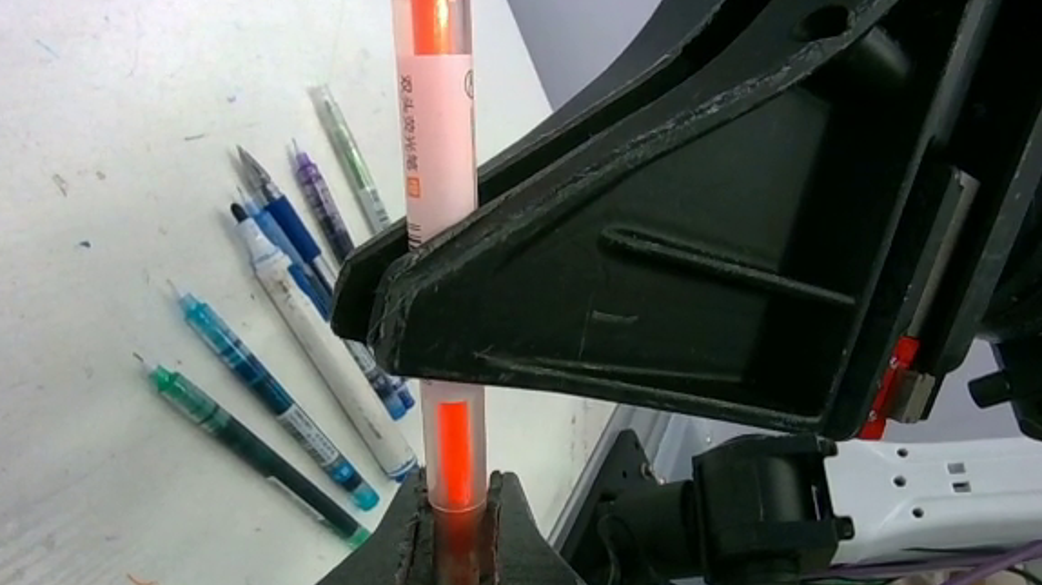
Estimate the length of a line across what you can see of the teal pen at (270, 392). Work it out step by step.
Actual size ≈ 11.8 cm
Edges: (177, 291), (375, 506)
Apparent size = √((375 − 177)² + (506 − 291)²) = 292 px
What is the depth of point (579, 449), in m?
0.503
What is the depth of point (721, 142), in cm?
10.9
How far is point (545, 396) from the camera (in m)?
0.476
